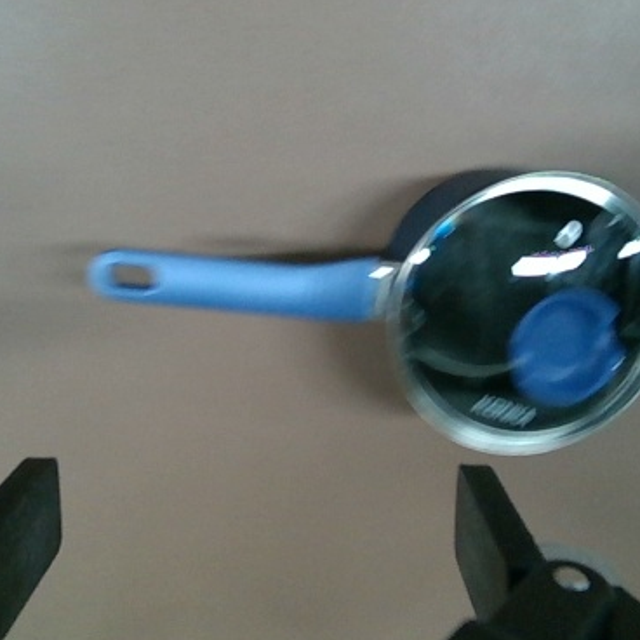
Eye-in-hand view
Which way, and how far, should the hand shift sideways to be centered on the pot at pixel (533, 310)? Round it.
13 cm right

